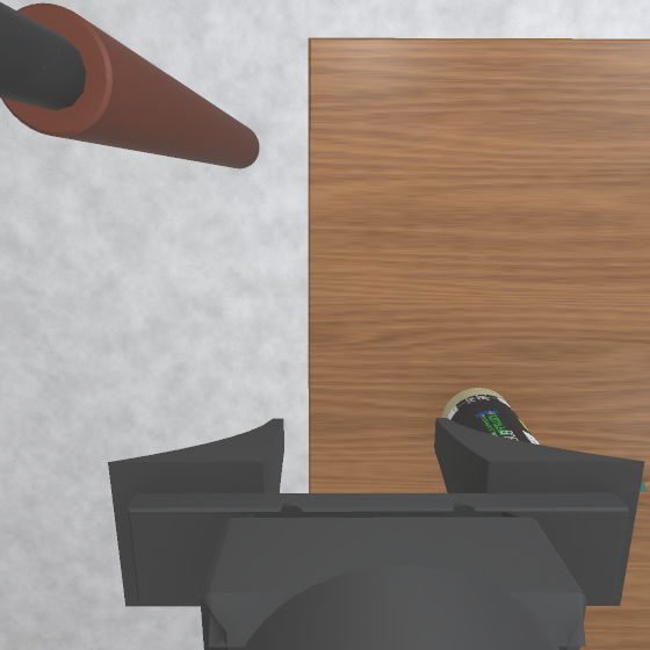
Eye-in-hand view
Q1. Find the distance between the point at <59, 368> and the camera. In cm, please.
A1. 122.2 centimeters

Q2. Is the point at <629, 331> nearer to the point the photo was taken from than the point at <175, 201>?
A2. yes

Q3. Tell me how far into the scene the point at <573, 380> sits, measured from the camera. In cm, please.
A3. 44.3 centimeters

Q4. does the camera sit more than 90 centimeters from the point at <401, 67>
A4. no

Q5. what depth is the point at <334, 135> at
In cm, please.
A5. 39.3 centimeters

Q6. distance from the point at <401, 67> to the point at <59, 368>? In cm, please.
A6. 114.1 centimeters

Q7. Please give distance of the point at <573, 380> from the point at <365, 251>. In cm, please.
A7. 21.9 centimeters

